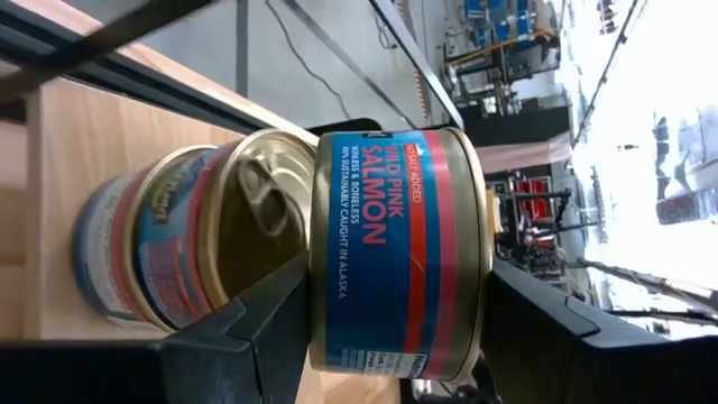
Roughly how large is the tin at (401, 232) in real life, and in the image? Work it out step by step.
Physical span ~ 6.8 cm
Endpoints: (401, 132), (401, 376)
Span in the image = 376 - 132 = 244 px
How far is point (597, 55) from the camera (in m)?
4.266
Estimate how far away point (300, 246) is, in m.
0.157
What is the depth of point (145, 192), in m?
0.140
